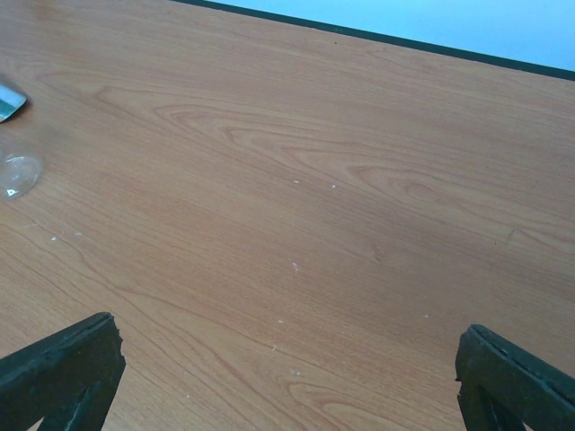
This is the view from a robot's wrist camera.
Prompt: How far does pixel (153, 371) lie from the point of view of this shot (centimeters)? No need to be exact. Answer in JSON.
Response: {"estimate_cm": 26}

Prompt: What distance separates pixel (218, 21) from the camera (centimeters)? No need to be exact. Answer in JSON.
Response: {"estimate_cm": 49}

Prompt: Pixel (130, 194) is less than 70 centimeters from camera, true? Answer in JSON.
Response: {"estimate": true}

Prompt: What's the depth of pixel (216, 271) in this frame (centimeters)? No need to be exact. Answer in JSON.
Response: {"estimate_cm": 30}

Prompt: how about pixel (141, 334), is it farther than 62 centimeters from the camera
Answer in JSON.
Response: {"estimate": false}

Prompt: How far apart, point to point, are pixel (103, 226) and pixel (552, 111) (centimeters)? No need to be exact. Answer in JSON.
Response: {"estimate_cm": 45}

